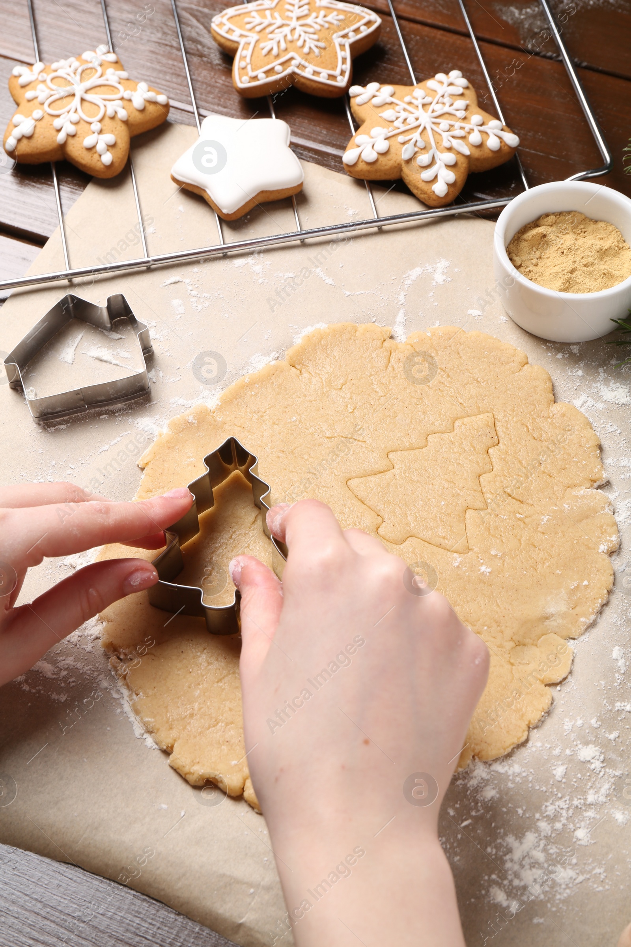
What is the depth value of the star cookie with white snowflake icing at (426, 135) (centimetres)? Leave out the unit.
54.3
What is the depth value of the christmas tree shape imprint in dough at (432, 486) (centimetres)? Leave out the unit.
48.0
What is the depth value of the rolled raw dough at (401, 487) (centimetres)? Leave out the unit.
47.9
What is the depth value of the metal christmas tree cookie cutter at (191, 528) (centimetres)? Leave out the unit.
46.6
Hey, how wide's the christmas tree shape imprint in dough at (432, 486) (centimetres)? Leave out the unit.
7.0
Please estimate the real-world length of the metal christmas tree cookie cutter at (191, 528), taking its longest visible dimension. Answer in centimetres. Leave out the unit.
7.9
